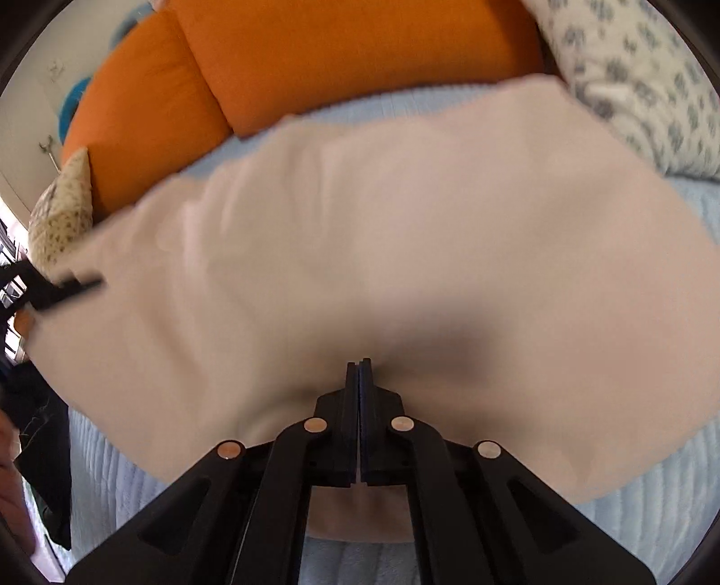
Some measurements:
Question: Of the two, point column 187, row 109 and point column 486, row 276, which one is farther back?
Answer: Point column 187, row 109 lies farther out.

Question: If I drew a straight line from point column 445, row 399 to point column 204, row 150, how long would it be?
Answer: Estimated: 58.5 cm.

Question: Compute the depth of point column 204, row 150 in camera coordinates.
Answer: The depth is 43.2 cm.

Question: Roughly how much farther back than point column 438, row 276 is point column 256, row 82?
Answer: It's 18.9 cm farther away.

